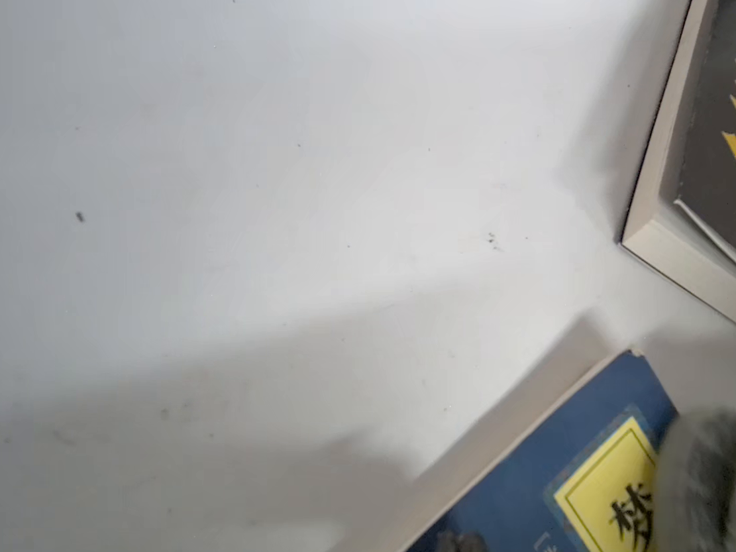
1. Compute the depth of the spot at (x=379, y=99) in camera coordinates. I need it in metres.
Roughly 0.138 metres.
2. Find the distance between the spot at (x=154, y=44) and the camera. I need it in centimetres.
13.4 centimetres from the camera.
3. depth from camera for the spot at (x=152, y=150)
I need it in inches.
It's 4.9 inches away.
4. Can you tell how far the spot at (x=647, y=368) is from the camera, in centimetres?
Around 11.4 centimetres.
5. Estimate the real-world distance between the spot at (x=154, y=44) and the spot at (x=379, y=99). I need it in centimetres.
It's about 5.9 centimetres.
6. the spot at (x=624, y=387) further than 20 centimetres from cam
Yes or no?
No.
